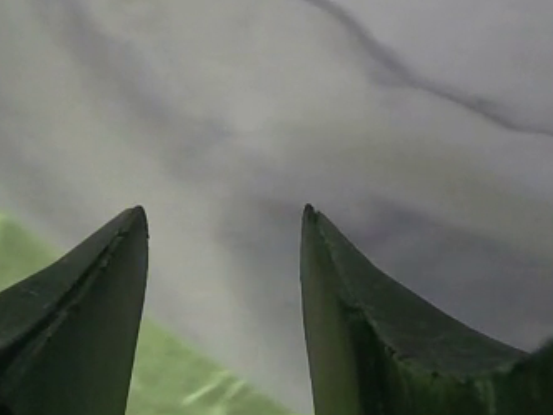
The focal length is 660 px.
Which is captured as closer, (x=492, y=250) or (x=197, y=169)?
(x=492, y=250)

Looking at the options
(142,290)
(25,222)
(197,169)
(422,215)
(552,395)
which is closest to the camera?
(552,395)

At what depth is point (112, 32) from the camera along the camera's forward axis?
0.631 feet

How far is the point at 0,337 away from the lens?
0.256ft

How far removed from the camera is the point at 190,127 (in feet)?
0.624

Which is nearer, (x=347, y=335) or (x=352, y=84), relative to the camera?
(x=347, y=335)

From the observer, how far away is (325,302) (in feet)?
0.334

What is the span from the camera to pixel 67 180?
0.218 m

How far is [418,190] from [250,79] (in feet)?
0.176

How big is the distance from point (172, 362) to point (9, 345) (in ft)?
0.492

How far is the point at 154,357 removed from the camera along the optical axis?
22.3 centimetres

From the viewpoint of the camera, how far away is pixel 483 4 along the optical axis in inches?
5.77

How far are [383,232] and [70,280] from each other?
3.72 inches

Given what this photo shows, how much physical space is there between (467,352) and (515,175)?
0.301 feet

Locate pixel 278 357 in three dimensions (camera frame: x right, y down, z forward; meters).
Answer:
(0.001, 0.044, 0.200)

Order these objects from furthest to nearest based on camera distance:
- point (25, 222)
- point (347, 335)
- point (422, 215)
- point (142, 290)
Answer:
1. point (25, 222)
2. point (422, 215)
3. point (142, 290)
4. point (347, 335)

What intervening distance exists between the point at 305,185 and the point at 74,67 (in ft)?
0.280

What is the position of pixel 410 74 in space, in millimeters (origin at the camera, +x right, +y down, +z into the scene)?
(32, -32, 158)

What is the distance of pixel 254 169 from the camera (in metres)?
0.185

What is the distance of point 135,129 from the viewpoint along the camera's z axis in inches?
7.85

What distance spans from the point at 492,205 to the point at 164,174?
9.5cm

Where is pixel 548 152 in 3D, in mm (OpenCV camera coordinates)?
(62, -13, 150)
